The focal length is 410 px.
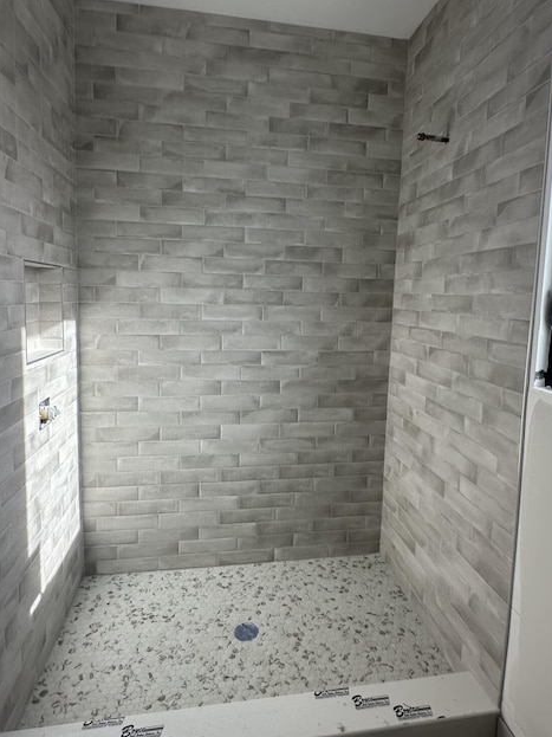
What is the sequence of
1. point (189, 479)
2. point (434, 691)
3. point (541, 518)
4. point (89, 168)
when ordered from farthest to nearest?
1. point (189, 479)
2. point (89, 168)
3. point (434, 691)
4. point (541, 518)

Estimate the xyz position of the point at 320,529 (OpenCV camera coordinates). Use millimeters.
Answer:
(246, 860, 2339)

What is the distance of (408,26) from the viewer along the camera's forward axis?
1829 millimetres

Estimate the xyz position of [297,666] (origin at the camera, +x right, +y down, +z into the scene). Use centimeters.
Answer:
(8, 113, 170)

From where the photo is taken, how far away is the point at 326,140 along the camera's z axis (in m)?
1.96

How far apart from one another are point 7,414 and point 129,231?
1003 mm

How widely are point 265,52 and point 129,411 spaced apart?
186cm

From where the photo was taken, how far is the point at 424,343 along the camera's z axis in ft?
6.17

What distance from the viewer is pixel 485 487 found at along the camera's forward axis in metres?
1.49

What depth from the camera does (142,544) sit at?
221 cm

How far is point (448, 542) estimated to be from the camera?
5.64ft

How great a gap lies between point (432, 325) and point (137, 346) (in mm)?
1391

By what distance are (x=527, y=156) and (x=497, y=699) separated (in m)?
1.78

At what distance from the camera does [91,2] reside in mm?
1714

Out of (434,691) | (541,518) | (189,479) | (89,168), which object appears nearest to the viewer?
(541,518)

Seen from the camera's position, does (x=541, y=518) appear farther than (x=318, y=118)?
No

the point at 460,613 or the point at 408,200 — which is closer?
the point at 460,613

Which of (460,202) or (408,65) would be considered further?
(408,65)

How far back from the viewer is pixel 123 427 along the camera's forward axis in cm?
209

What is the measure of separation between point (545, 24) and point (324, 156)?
102cm

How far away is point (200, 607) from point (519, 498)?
146cm

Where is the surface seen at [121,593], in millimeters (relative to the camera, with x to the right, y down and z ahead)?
(-740, 1057, 2085)

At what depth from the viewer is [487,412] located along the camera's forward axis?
1.47m
